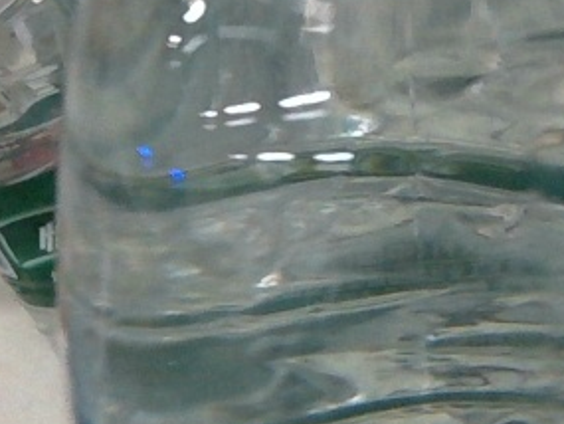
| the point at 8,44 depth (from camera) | 23.6 centimetres |
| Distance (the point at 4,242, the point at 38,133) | 4.3 centimetres |
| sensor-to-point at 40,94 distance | 24.3 centimetres |
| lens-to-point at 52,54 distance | 23.6 centimetres |
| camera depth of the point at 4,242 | 27.2 centimetres |
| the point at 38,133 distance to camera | 25.0 centimetres |
